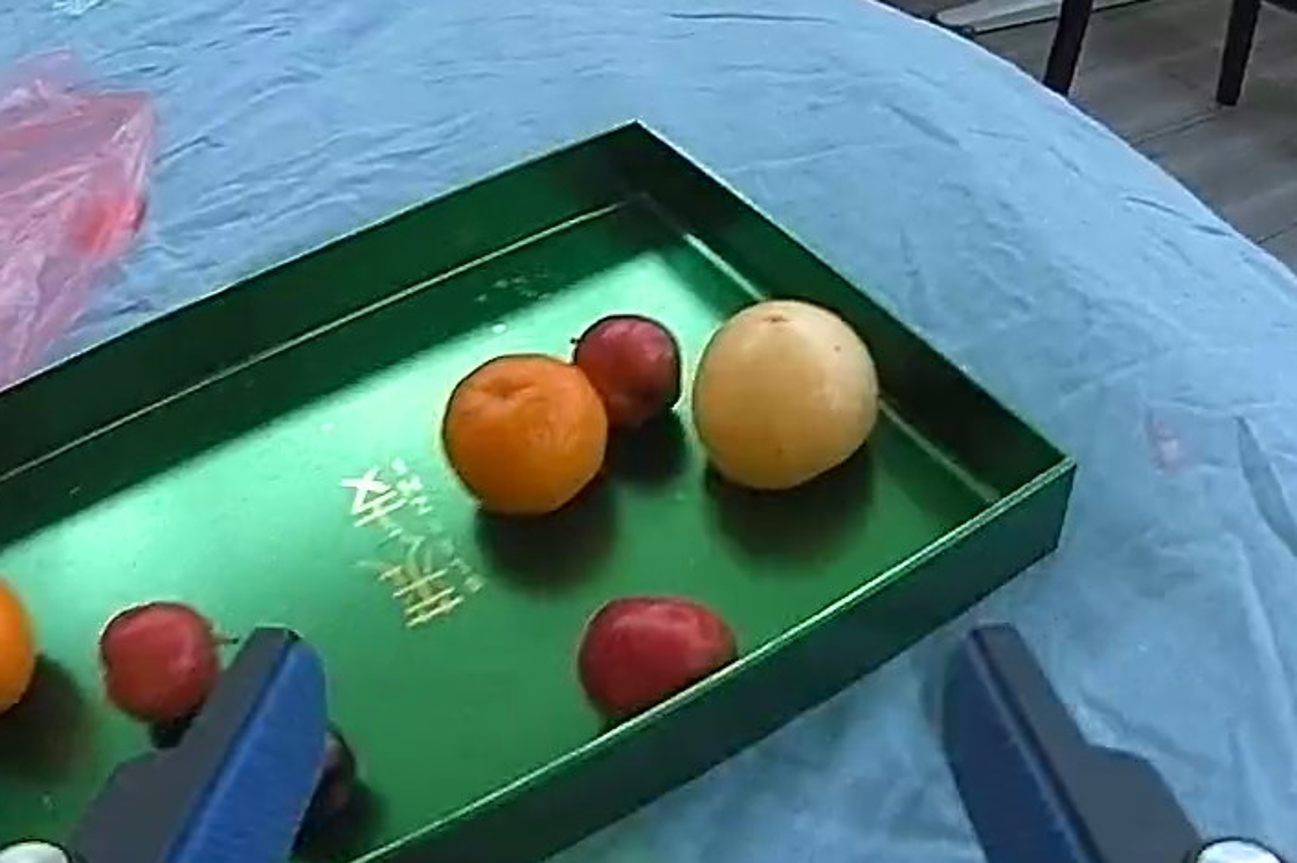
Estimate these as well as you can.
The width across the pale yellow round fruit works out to 0.050 m.
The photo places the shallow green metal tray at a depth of 0.345 m.
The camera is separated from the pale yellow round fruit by 0.292 m.
